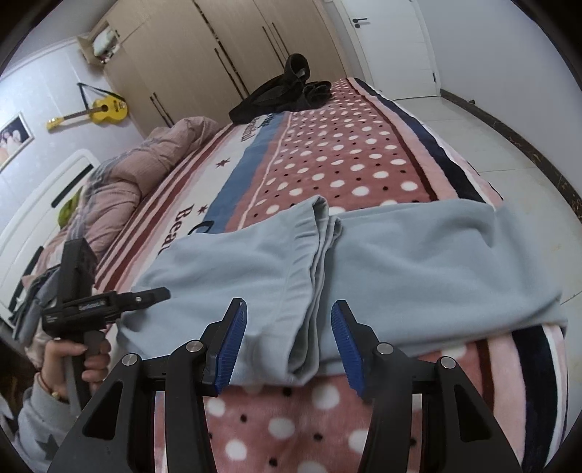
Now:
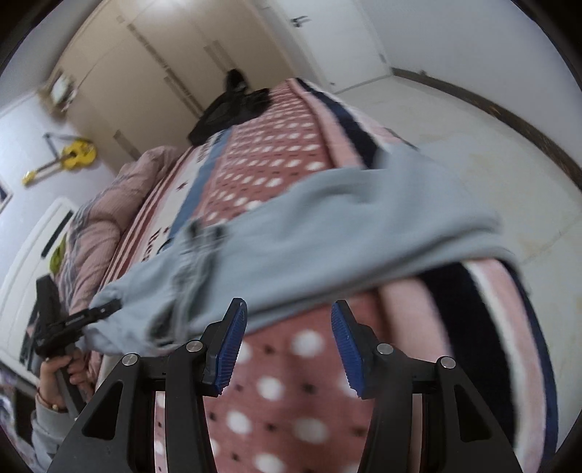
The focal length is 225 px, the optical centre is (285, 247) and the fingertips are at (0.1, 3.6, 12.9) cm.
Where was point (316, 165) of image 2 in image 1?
[409, 185]
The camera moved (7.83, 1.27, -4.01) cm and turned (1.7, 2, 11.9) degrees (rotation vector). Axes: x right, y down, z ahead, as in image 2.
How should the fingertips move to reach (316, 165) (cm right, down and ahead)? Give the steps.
Match in image 1: (409, 185)
Lens distortion: too large to triangulate
Depth by eye ≈ 26.8 cm
Right of the camera ≈ 3.9 cm
Down from the camera ≈ -10.3 cm
Offset = (right, down, depth) - fingertips = (3.9, -10.3, 26.8) - (0.1, 3.6, 12.9) = (3.8, -13.9, 13.9) cm
Between the fingers? no
